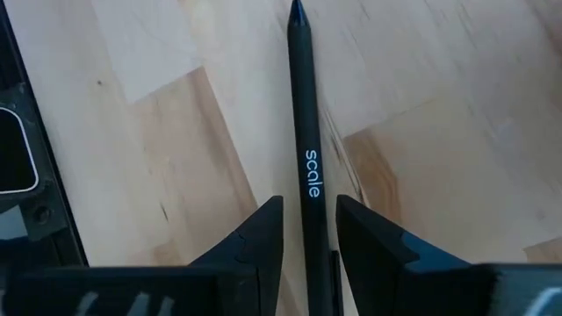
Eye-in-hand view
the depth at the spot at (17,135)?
Around 0.133 m.
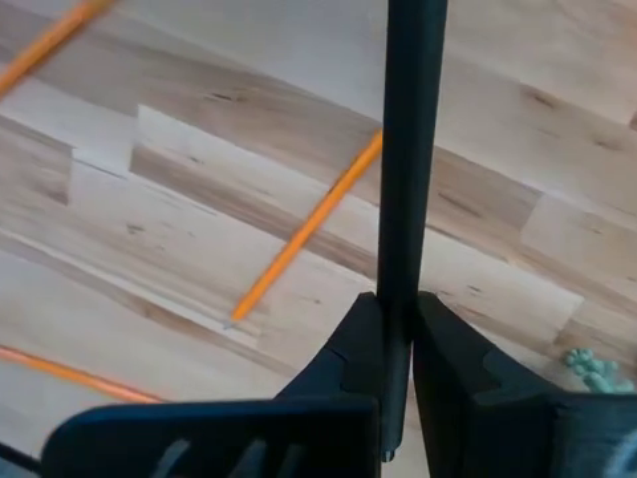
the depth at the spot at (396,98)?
Around 0.074 m.
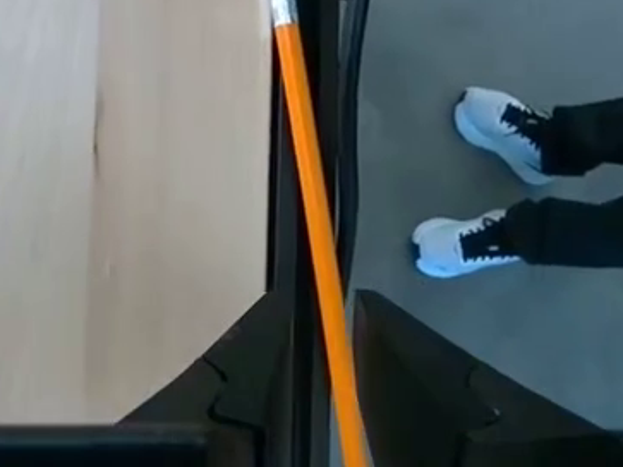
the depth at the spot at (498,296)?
Around 1.132 m.
